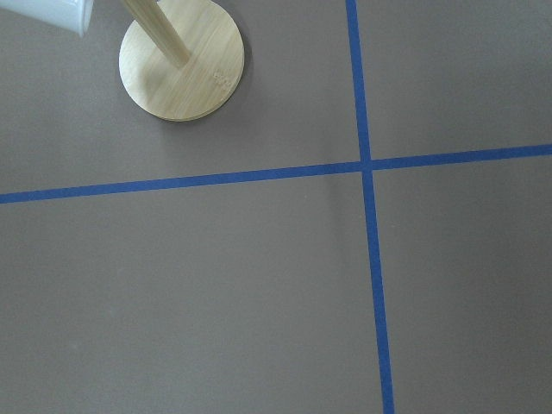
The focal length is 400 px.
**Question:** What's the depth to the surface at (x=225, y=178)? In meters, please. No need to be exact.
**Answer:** 0.40 m, roughly.

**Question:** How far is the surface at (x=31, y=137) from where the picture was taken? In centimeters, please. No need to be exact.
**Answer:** 42 cm, roughly.

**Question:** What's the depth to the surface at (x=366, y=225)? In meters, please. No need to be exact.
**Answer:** Somewhere near 0.38 m.

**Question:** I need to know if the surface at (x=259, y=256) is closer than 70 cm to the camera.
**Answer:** yes

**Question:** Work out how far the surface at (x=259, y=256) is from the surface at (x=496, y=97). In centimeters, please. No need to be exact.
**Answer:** My estimate is 27 cm.

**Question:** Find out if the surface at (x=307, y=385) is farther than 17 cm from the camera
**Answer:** yes

